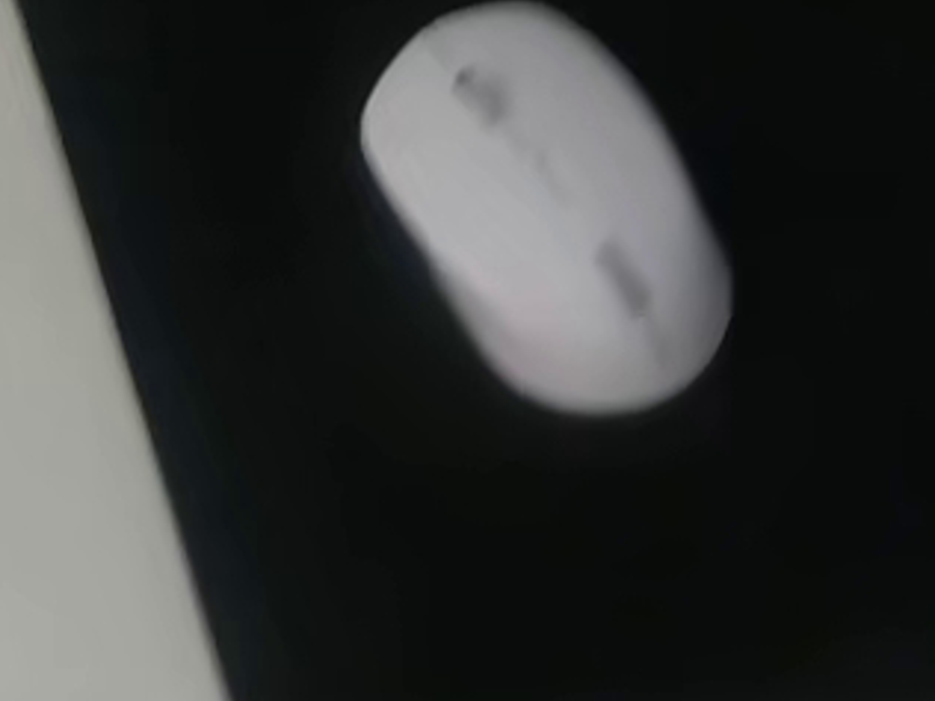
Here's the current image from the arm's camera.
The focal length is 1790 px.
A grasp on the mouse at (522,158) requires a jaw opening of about 64 millimetres.
